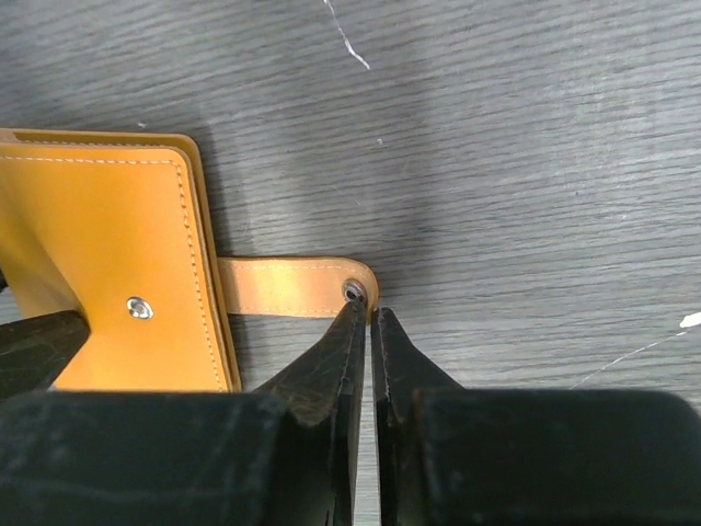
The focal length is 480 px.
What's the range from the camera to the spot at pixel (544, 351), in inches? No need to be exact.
6 in
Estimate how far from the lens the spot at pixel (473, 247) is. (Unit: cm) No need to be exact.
14 cm
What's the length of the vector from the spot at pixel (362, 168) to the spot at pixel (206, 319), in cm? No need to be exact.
7 cm
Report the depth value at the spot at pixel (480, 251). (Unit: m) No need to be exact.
0.14 m
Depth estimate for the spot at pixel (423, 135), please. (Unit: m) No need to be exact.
0.13 m
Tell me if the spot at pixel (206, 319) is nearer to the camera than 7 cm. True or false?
false
